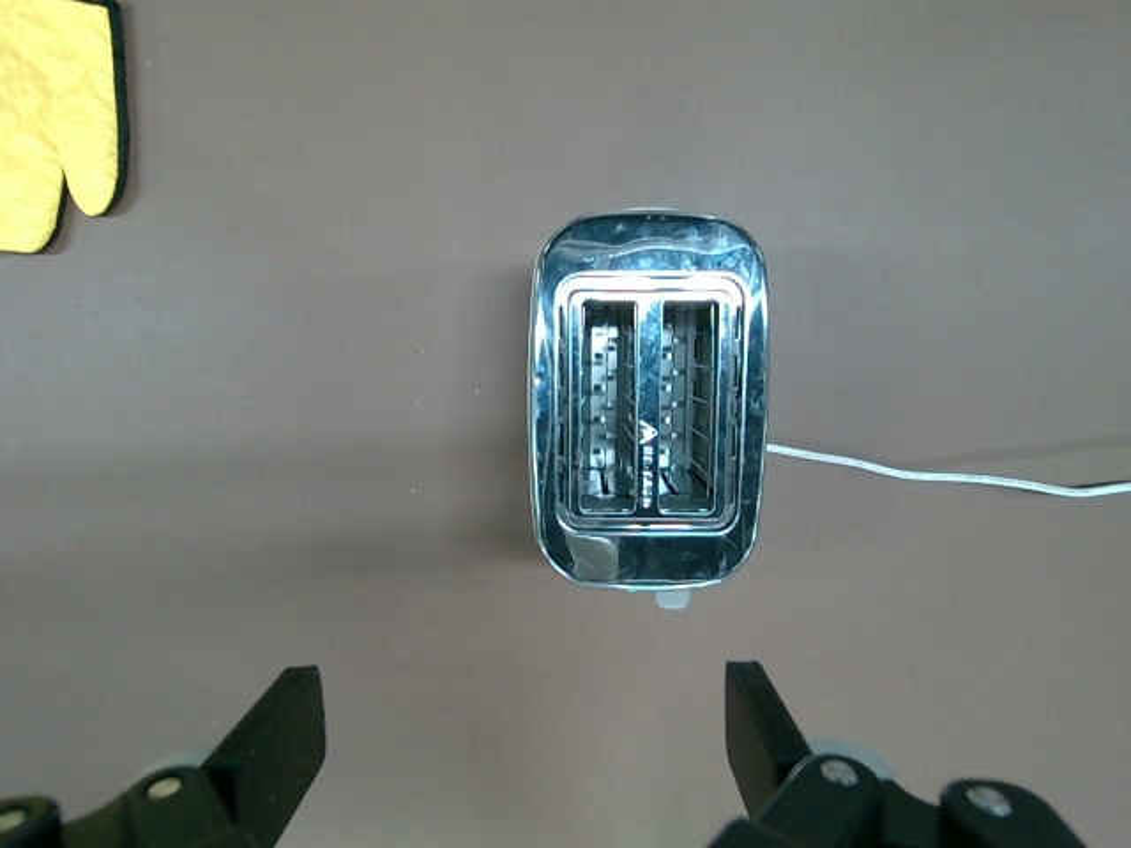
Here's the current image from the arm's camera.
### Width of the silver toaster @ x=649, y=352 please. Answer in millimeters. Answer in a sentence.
From the image, the width of the silver toaster @ x=649, y=352 is estimated at 153mm.

